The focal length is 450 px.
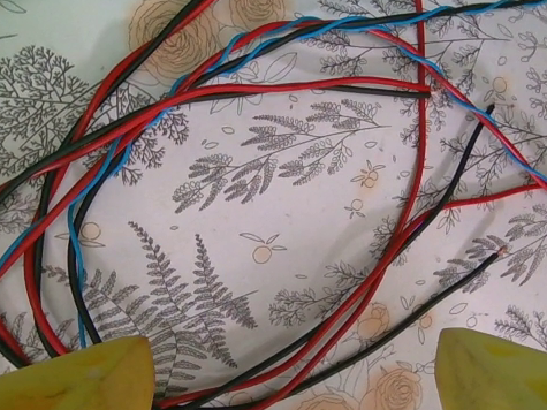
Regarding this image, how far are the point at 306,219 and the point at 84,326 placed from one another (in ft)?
0.343

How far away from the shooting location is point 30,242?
0.176 m

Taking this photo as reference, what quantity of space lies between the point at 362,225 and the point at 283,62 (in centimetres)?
8.6

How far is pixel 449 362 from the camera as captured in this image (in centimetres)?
8.3

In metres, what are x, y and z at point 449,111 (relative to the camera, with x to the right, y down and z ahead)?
(0.093, -0.049, 0.231)

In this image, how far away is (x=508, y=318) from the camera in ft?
0.786

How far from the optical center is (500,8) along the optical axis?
0.787ft

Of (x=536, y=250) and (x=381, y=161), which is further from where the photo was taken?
(x=536, y=250)

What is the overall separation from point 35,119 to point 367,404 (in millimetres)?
197

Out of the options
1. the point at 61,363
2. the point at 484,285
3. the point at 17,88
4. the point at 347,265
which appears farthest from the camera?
the point at 484,285

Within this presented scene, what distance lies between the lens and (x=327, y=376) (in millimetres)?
211

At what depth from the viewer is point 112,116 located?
189 mm

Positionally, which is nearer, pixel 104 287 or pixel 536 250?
pixel 104 287

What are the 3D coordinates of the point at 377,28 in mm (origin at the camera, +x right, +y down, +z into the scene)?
(51, -88, 218)

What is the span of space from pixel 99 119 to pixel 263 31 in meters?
0.082

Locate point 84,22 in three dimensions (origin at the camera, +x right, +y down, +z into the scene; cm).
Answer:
(-7.9, -7.6, 18.6)

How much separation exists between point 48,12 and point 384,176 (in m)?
0.165

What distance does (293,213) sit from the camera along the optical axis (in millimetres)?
209

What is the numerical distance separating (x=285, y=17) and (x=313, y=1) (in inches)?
0.68

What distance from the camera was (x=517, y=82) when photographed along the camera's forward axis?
0.796 feet

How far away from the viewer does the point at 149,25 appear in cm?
19.3

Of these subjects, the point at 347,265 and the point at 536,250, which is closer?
the point at 347,265

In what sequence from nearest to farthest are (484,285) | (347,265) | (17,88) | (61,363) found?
(61,363) → (17,88) → (347,265) → (484,285)
